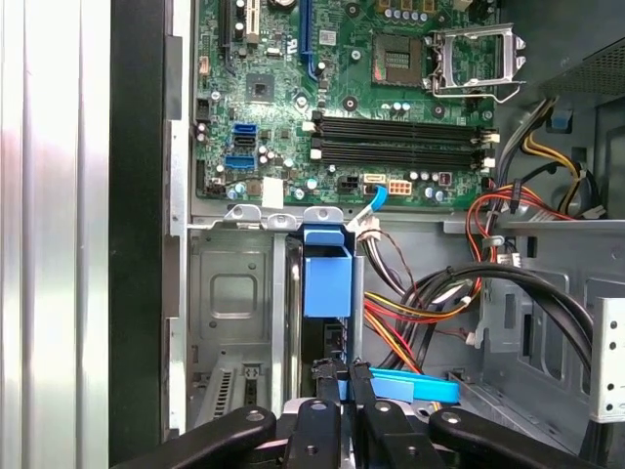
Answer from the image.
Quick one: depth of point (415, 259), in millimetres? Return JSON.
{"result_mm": 334}
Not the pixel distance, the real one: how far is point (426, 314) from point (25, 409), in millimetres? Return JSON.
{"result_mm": 318}
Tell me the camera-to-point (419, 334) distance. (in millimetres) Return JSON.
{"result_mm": 336}
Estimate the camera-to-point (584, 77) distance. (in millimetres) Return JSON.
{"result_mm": 277}
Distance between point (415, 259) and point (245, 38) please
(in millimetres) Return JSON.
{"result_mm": 226}
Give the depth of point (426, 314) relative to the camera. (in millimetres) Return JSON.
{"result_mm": 263}
